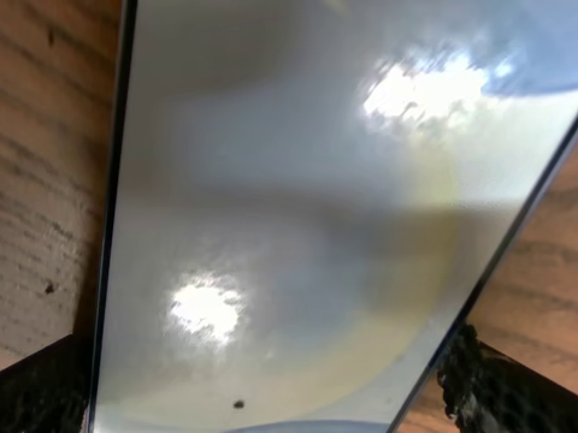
In this image, the depth of the spot at pixel 381,46 is roughly 6.7 centimetres.
The straight-line distance between the spot at pixel 1,27 and the spot at pixel 237,135 is 4.3 centimetres.
The photo places the spot at pixel 562,171 at a depth of 7.9 centimetres.
Comparing how far the spot at pixel 1,27 and the spot at pixel 145,303 are from the camera, the nearer is the spot at pixel 1,27.
The range from the camera to the spot at pixel 237,135 is 7.3 centimetres.
The estimated depth of the spot at pixel 224,306 from the camera is 9.0 centimetres.
Relative to the camera, the spot at pixel 265,369 sits at a depth of 9.9 centimetres.
The spot at pixel 224,306 and the spot at pixel 145,303 are 1.8 centimetres apart.
